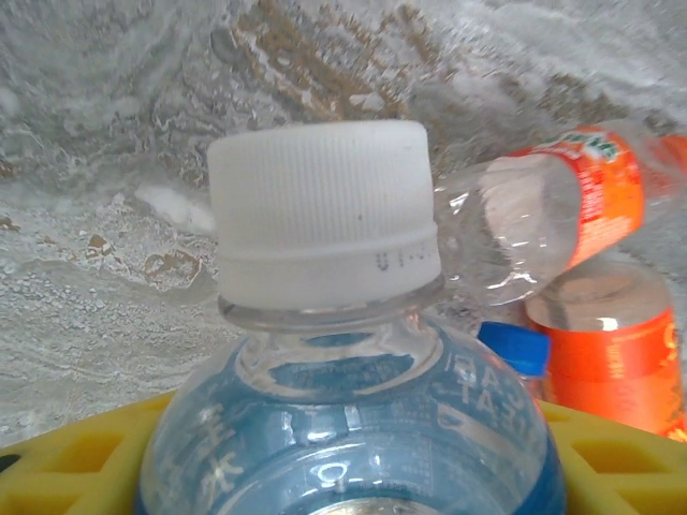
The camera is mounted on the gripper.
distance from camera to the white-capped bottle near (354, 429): 0.06 meters
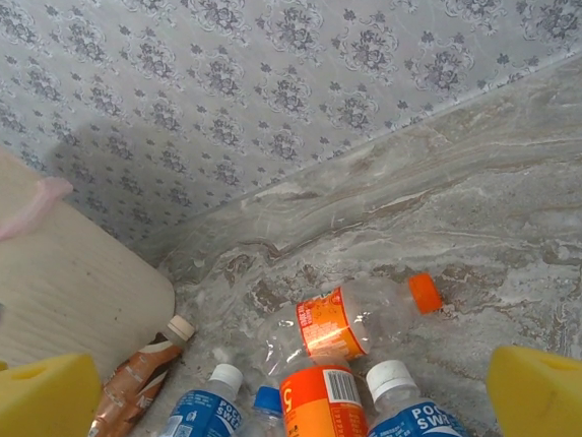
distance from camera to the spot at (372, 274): 0.38 meters
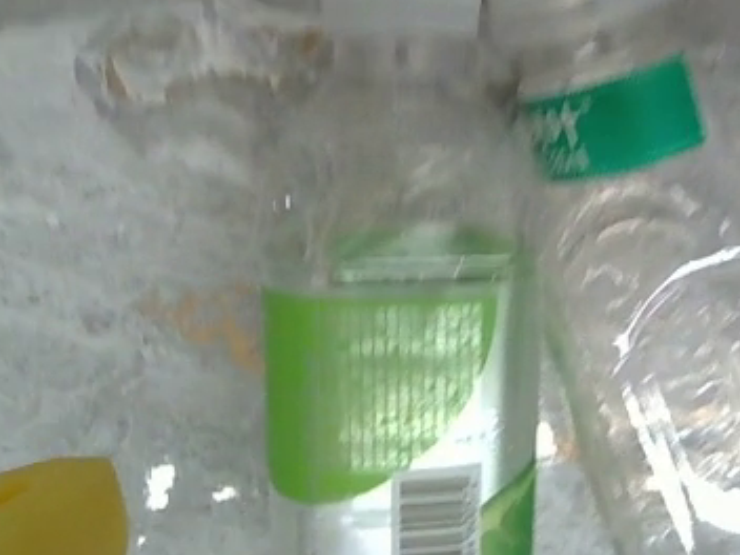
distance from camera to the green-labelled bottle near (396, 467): 0.16 meters
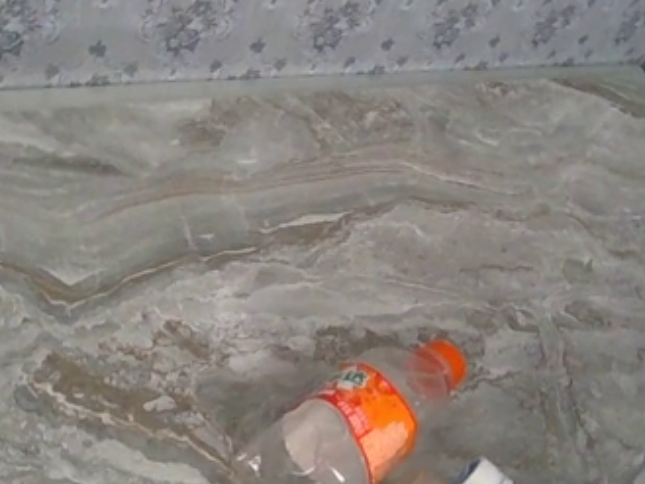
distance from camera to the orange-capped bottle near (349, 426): 0.37 meters
